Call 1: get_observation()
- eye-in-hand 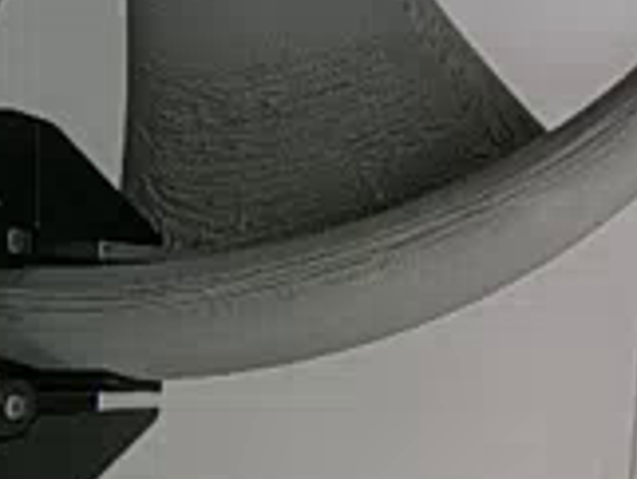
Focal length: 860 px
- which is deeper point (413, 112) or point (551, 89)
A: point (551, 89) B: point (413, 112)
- A
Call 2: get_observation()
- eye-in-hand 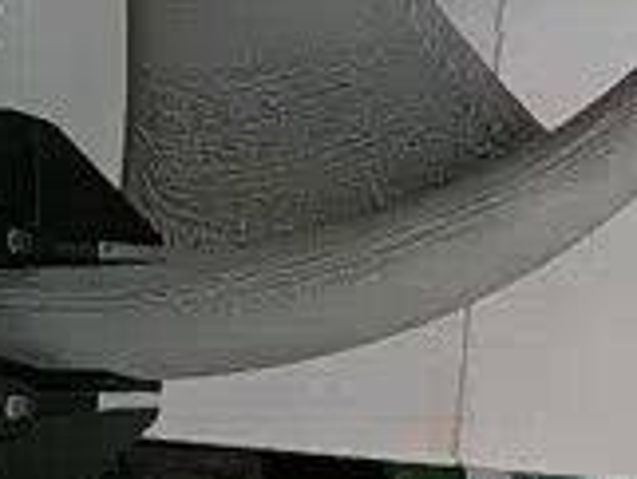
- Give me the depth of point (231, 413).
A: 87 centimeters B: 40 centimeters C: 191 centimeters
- B
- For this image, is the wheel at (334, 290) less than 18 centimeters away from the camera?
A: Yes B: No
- A
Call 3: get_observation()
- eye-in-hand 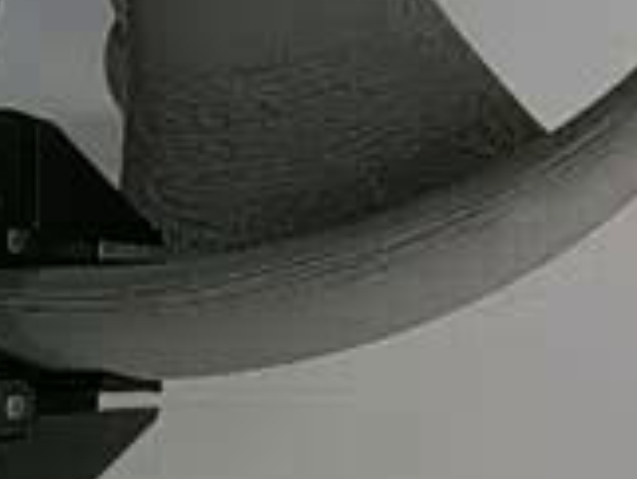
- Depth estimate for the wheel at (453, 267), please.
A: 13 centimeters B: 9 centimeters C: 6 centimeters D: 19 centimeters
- A
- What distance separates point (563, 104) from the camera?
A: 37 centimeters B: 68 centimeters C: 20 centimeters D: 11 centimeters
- A
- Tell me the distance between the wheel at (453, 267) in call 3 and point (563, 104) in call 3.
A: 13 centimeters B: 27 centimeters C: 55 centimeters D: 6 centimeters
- B
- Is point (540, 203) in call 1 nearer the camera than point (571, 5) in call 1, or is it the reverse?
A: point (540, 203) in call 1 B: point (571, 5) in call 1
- A
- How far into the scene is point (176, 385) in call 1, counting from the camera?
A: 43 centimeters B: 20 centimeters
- A
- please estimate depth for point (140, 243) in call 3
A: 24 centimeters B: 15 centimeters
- B
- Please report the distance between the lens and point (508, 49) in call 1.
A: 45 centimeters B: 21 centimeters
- A
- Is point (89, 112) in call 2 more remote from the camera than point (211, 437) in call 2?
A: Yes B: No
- A
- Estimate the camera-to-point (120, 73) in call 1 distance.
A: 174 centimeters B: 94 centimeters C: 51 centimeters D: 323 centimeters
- C
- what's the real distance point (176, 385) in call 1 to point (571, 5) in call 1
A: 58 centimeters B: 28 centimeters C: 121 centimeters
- B
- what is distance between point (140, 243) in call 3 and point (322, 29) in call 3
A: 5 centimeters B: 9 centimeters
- A
